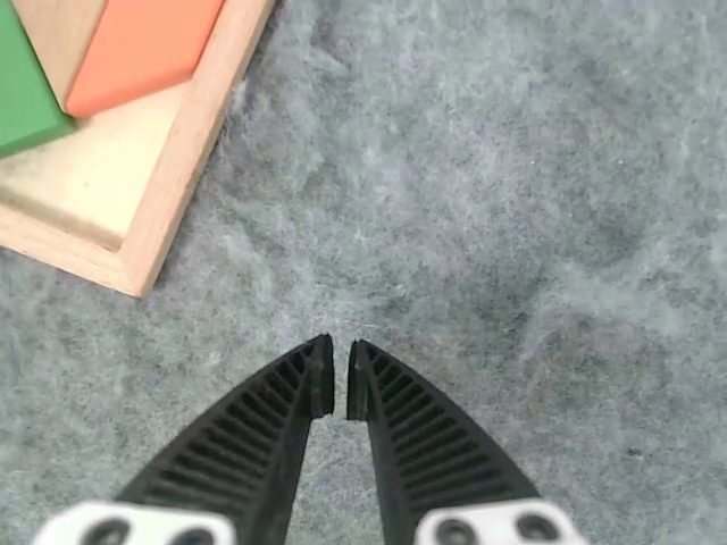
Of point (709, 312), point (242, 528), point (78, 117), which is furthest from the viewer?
point (709, 312)

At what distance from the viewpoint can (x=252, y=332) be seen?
153 mm

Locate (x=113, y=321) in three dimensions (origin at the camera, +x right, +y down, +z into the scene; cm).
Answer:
(-7.6, 1.4, 14.9)

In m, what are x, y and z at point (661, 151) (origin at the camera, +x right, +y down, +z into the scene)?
(0.090, -0.038, 0.160)

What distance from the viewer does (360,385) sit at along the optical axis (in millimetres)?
119

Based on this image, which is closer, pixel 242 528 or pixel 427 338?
pixel 242 528

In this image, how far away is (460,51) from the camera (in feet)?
0.502

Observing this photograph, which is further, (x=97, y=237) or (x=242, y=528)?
(x=97, y=237)

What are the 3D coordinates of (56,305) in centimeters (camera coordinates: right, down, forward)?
(-9.1, 0.9, 14.7)

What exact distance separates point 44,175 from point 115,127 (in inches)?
0.93

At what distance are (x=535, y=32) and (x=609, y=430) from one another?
0.126 m

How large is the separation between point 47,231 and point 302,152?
0.073 m

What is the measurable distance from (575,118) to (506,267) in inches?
1.97

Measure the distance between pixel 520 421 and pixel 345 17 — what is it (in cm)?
13.3

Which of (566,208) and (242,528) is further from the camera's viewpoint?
(566,208)

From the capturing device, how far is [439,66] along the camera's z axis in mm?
153

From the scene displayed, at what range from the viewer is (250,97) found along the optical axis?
0.487 ft

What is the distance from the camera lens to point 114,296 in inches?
5.86

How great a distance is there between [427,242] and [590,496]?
0.320ft

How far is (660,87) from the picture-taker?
159 millimetres

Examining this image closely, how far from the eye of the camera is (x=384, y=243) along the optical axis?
155mm

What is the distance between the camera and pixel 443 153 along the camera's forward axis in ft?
0.507

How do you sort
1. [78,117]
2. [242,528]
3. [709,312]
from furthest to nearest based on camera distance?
[709,312], [78,117], [242,528]
